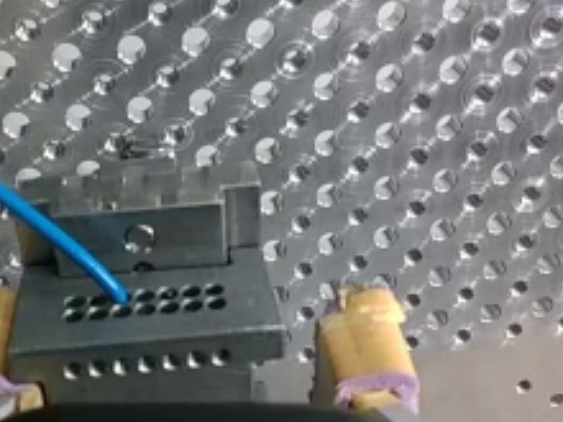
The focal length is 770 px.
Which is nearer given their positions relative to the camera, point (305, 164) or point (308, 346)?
point (305, 164)

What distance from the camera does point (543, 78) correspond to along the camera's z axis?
262 millimetres

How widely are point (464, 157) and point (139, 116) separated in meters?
0.111

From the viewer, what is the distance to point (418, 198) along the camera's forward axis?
276 mm

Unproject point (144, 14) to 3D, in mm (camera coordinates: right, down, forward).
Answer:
(-41, -59, 227)

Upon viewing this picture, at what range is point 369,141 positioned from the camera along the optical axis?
262 mm

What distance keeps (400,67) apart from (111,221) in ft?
0.500

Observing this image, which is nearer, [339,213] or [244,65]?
[244,65]

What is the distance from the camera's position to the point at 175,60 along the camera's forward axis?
23.6cm

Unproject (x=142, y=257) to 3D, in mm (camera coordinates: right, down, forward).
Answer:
(-23, 8, 124)

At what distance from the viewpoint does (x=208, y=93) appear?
9.56 inches

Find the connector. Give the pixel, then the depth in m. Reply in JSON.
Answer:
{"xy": [149, 356], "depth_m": 0.124}

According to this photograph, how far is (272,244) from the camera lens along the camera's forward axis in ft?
0.915

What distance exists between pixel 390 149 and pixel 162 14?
0.089 metres

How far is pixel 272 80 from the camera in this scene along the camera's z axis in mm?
245

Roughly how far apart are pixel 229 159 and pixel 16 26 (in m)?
0.079

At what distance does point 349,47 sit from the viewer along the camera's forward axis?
0.801ft
